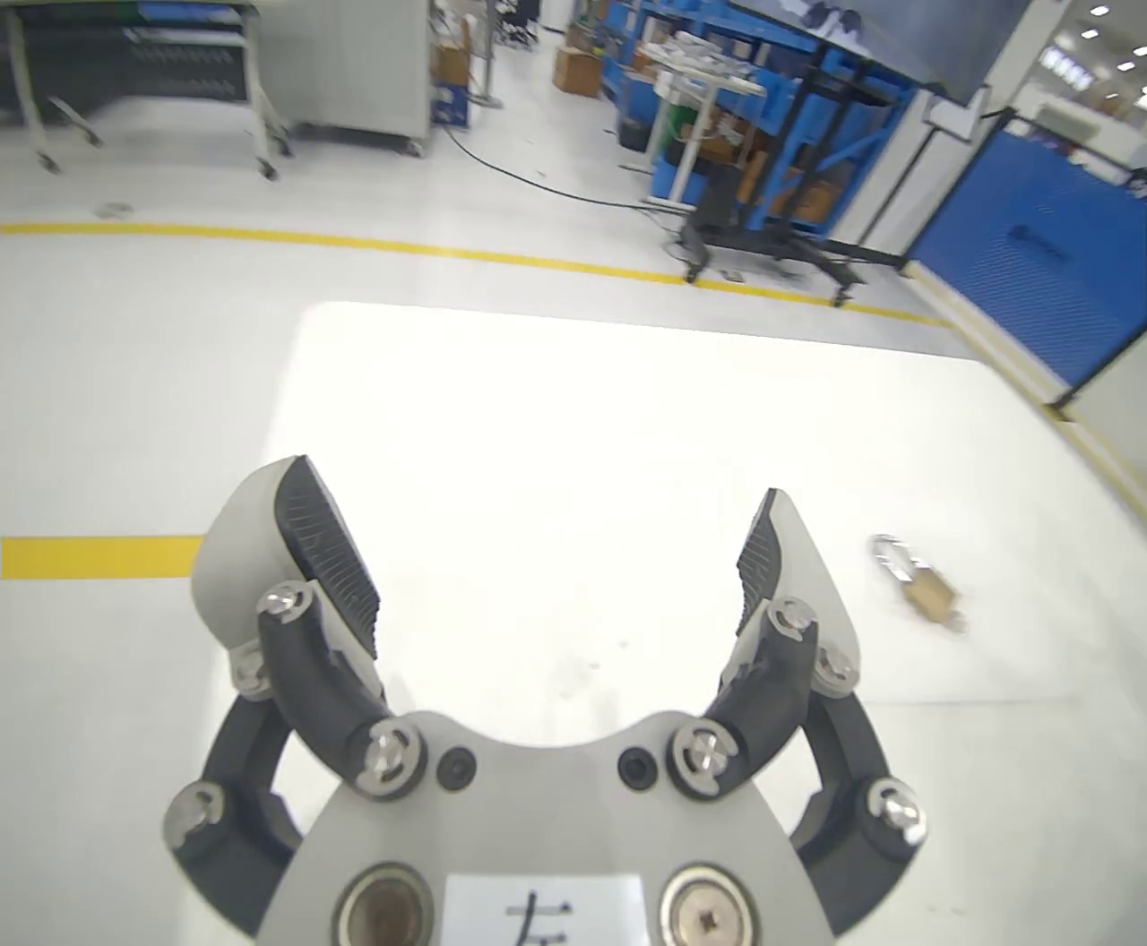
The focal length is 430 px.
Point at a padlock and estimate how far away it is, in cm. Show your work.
Position in the image: (921, 582)
Edge pixels: (876, 535), (960, 625)
Span in pixels = sqrt((960 - 876)**2 + (625 - 535)**2) = 123 px
Real span ~ 9.4 cm
Depth = focal length * real span / span in pixels = 430 * 9.4 / 123 = 32.9 cm
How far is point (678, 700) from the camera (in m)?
0.255
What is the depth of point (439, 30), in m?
2.734
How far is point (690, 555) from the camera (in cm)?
31.6
